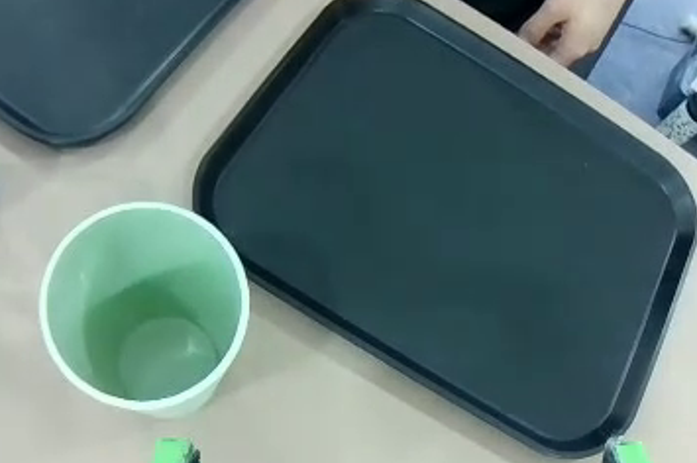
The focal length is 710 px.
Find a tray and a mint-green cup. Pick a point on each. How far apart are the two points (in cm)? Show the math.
Tray: at (413, 187), depth ≈ 50.4 cm
Mint-green cup: at (142, 289), depth ≈ 36.9 cm
Difference in the image plane ≈ 16.2 cm
Depth difference = 50.4 - 36.9 = 13.5 cm
Straight-line distance = √(difference in the image plane² + depth difference²) = √(16.2² + 13.5²) = 21.1 cm
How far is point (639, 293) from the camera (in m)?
0.524
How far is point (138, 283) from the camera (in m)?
0.361
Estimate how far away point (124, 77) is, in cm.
47.4
